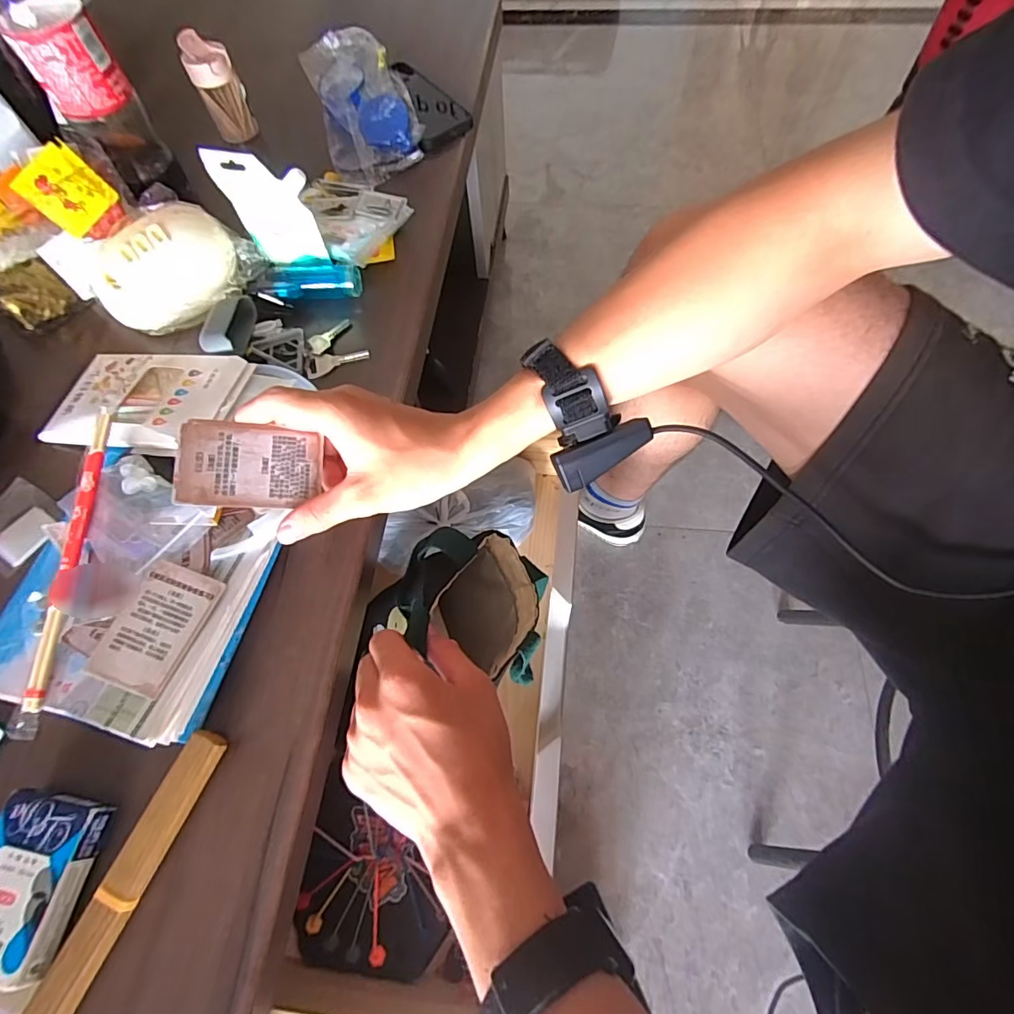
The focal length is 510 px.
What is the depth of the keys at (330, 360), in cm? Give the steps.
Edge pixels: (306, 375), (368, 350)
Actual span ≈ 6.4 cm
Apparent span = √((368 − 306)² + (375 − 350)²) = 67 px
Distance = focal length × actual span / apparent span = 510 × 6.4 / 67 = 48.7 cm
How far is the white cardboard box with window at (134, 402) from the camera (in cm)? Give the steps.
Edge pixels: (37, 437), (253, 367)
Actual span ≈ 19.7 cm
Apparent span = √((253 − 37)² + (437 − 367)²) = 227 px
Distance = focal length × actual span / apparent span = 510 × 19.7 / 227 = 44.3 cm
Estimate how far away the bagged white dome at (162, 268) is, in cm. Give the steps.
Edge pixels: (110, 315), (223, 223)
Actual span ≈ 14.0 cm
Apparent span = √((223 − 110)² + (315 − 223)²) = 146 px
Distance = focal length × actual span / apparent span = 510 × 14.0 / 146 = 48.9 cm
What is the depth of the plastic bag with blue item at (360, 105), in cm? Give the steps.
Edge pixels: (337, 29), (385, 181)
Actual span ≈ 18.9 cm
Apparent span = √((385 − 337)² + (181 − 29)²) = 159 px
Distance = focal length × actual span / apparent span = 510 × 18.9 / 159 = 60.6 cm
